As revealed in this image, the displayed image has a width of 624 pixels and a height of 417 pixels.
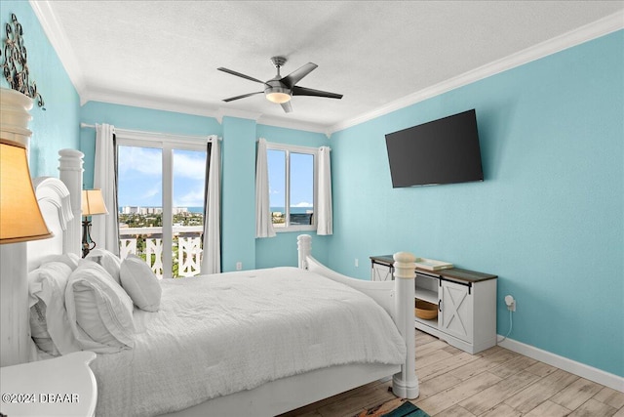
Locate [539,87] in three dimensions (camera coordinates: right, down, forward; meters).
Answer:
(1.99, -1.06, 2.88)

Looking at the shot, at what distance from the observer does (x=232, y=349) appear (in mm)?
1723

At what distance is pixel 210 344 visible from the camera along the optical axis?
169 cm

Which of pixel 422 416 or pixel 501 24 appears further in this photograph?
pixel 501 24

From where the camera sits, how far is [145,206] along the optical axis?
4.48 m

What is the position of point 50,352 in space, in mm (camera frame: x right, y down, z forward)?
(-1187, 650, 1495)

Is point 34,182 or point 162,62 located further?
point 162,62

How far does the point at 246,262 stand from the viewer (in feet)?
15.7

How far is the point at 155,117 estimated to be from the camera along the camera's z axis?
4402 mm

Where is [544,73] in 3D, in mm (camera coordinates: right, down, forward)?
(2011, -1164, 2852)

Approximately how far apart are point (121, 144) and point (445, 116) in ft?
13.2

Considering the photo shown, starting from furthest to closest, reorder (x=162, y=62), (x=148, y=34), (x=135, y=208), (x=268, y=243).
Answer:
1. (x=268, y=243)
2. (x=135, y=208)
3. (x=162, y=62)
4. (x=148, y=34)

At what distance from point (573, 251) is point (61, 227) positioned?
12.9 feet

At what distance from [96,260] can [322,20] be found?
241cm

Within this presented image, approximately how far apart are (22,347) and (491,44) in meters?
3.61

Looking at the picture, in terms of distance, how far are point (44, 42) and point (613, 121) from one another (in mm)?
4222

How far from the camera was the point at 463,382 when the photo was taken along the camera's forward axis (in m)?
2.51

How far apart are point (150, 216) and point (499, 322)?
436 cm

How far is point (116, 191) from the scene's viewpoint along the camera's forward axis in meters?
4.14

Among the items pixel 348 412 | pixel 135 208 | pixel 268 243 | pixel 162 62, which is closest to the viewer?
pixel 348 412

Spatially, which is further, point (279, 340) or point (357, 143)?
point (357, 143)

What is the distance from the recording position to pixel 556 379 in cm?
257

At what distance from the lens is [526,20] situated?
2.46 metres
